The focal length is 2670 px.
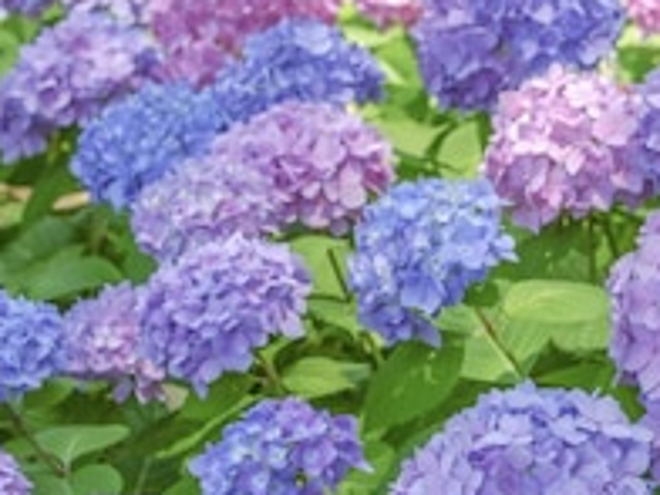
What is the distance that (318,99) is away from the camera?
10.7 feet

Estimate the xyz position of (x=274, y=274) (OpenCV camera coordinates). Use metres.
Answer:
(-0.06, 0.03, 2.64)

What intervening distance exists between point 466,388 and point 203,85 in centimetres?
100

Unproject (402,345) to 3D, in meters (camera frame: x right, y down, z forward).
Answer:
(0.07, 0.10, 2.73)

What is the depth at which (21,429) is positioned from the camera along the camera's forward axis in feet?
9.16

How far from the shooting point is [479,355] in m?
2.71

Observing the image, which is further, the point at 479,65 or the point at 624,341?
the point at 479,65

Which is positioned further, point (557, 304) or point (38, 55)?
point (38, 55)

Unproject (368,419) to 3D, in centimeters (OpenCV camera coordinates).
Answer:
(4, 17, 271)

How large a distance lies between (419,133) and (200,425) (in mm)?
765

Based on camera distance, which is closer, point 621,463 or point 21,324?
point 621,463

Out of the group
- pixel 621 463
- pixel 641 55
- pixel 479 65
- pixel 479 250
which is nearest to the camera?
pixel 621 463

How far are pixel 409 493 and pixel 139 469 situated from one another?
0.74 m

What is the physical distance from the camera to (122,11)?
3.99m

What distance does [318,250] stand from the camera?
9.81ft

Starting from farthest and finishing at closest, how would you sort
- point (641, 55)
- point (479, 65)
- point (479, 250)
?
1. point (641, 55)
2. point (479, 65)
3. point (479, 250)

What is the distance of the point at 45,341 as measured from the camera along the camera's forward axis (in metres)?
2.71

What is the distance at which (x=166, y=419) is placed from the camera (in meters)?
2.93

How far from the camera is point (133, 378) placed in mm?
2842

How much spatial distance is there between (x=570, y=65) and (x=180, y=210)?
58 cm

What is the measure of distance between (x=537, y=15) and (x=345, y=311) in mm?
497

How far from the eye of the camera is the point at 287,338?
2.82m

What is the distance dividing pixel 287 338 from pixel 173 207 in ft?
0.64
